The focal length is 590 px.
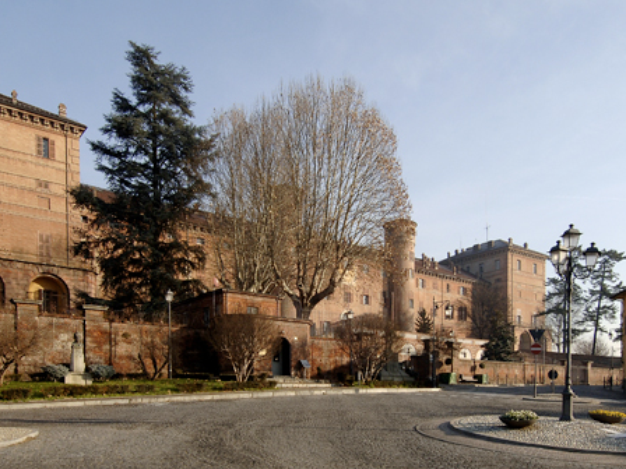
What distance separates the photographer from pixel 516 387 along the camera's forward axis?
41414 mm

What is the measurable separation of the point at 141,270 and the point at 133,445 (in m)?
22.0

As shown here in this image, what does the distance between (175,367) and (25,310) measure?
783cm

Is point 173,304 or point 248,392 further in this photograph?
point 173,304

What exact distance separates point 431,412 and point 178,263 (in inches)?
714

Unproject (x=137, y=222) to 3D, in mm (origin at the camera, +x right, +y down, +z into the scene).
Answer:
(-9390, -630, 31738)

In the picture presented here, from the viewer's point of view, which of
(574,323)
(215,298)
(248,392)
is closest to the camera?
(248,392)

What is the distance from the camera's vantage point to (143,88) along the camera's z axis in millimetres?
32874

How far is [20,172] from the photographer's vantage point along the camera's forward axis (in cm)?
4177

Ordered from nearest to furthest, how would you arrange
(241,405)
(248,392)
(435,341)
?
1. (241,405)
2. (248,392)
3. (435,341)

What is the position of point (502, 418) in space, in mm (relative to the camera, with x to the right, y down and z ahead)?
(4175, 4053, 12967)

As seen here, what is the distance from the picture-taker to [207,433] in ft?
39.6

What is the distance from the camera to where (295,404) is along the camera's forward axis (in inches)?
754

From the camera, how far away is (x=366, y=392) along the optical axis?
86.5 feet

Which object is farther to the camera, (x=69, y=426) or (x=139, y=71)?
(x=139, y=71)

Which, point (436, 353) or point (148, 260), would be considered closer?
point (148, 260)

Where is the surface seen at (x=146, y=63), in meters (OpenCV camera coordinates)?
(-9.24, -9.46, 32.89)

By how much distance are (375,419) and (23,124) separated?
3746 cm

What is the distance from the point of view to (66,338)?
85.0 ft

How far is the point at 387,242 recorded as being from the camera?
111 ft

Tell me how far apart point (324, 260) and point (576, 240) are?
63.4ft

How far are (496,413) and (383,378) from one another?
60.4ft

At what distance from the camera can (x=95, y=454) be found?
942 cm
